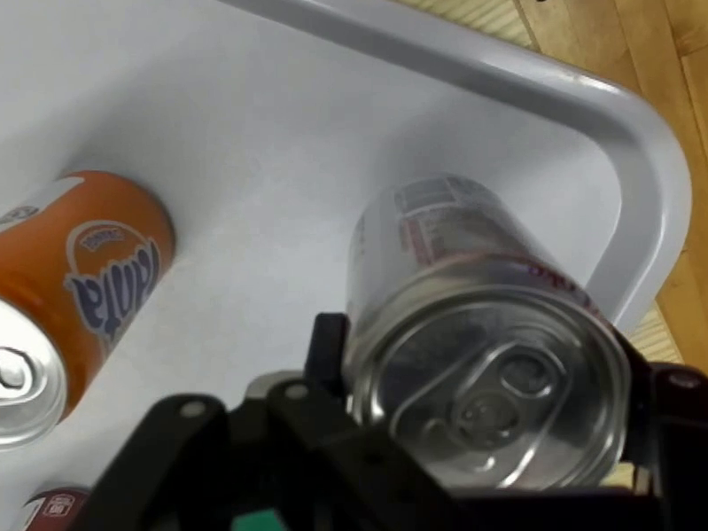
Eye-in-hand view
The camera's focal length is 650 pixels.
Prompt: Please tell me the depth of the orange Fanta can located at (56, 248) as seen from the camera.
Response: It's about 7.5 inches away.

Prompt: Please tell me the depth of the silver Diet Coke can located at (447, 229) as seen from the camera.
Response: It's about 6.3 inches away.

Prompt: Please tell me the depth of pixel (495, 86) as seen from the camera.
Response: It's about 9.2 inches away.

Prompt: Please tell me the depth of pixel (659, 94) as seen from the camera.
Response: It's about 37.0 inches away.

